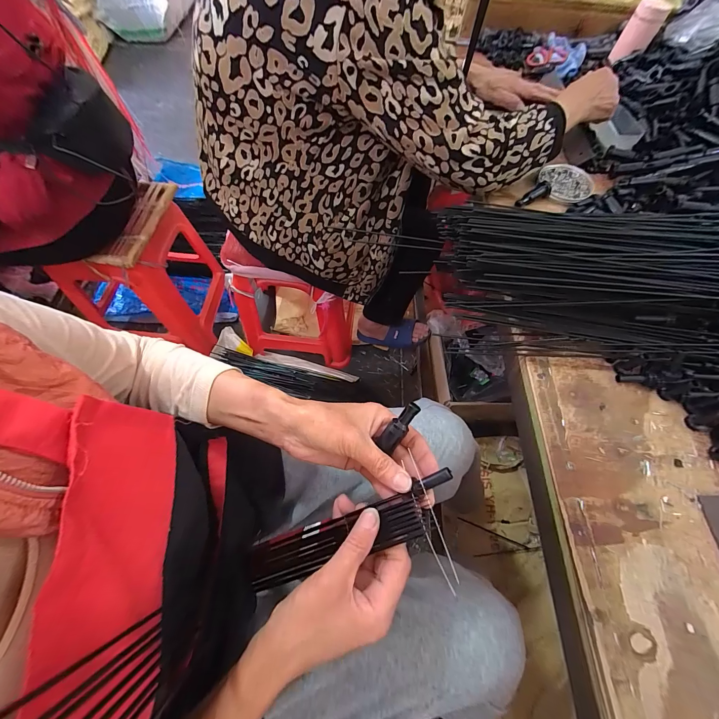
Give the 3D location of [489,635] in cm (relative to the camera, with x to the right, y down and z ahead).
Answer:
(12.8, 27.0, 31.0)

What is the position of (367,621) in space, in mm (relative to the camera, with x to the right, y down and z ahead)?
(6, 188, 227)

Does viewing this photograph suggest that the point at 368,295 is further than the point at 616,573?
Yes

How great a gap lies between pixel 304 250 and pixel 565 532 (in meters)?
0.64

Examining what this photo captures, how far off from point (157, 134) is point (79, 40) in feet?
2.68

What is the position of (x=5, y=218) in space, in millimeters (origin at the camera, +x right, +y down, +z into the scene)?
(-672, -267, 601)

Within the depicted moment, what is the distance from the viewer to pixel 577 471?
1.097ft

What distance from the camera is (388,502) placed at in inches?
10.54

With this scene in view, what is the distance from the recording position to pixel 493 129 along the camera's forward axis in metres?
0.44

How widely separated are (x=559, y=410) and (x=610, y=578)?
6.30 inches

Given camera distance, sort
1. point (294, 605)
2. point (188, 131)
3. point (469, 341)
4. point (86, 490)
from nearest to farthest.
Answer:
1. point (86, 490)
2. point (294, 605)
3. point (469, 341)
4. point (188, 131)

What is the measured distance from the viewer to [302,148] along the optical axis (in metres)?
0.54

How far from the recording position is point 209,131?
555 millimetres

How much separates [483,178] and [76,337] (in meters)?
0.54

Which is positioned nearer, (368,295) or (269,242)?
(269,242)

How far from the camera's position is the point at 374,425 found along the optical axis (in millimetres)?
294

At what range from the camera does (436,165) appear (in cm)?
47.2

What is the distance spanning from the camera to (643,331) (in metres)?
0.39

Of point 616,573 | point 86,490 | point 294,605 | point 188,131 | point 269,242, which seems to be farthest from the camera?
point 188,131

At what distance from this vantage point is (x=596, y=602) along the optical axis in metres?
0.28

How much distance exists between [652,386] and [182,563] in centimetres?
56.4

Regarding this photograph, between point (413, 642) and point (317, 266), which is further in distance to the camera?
point (317, 266)

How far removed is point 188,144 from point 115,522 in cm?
230.7
